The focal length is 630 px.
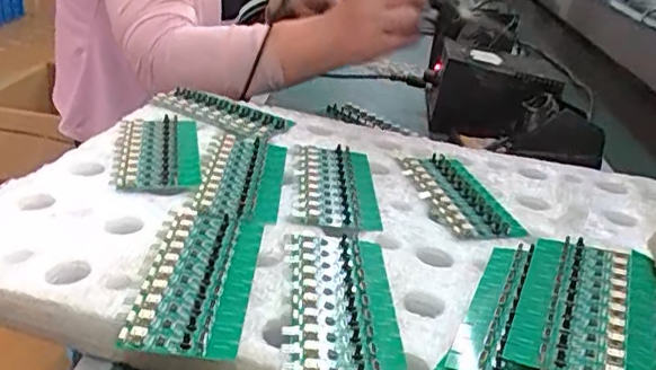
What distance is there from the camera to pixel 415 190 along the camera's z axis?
53.4cm

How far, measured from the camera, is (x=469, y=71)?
0.79m

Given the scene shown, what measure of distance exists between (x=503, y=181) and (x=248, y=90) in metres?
0.32

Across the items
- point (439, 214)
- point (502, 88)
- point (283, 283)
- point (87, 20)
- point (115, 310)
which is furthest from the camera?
point (87, 20)

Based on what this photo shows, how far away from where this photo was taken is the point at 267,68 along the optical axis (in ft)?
2.32

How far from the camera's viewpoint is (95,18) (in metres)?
0.92

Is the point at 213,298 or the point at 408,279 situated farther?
the point at 408,279

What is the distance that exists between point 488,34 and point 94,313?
0.63m

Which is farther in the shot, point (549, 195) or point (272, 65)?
point (272, 65)

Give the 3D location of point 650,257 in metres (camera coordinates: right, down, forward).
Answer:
(0.215, 0.048, 0.418)

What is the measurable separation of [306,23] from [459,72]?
8.44 inches

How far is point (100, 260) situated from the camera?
397 mm

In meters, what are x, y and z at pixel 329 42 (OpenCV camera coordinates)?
(0.002, -0.182, 0.801)

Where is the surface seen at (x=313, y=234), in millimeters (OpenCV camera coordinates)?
(-10, 34, 440)

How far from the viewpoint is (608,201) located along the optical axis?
21.84 inches

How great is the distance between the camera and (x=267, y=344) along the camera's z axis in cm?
34.1

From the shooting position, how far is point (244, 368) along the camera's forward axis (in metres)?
0.33

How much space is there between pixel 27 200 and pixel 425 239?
291 mm

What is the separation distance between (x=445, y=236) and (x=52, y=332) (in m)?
0.28

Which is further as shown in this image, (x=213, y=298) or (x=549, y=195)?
(x=549, y=195)

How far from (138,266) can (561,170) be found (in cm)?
41.3

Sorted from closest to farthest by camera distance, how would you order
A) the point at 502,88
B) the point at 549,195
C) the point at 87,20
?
the point at 549,195 → the point at 502,88 → the point at 87,20

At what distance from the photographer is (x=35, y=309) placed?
1.181 feet
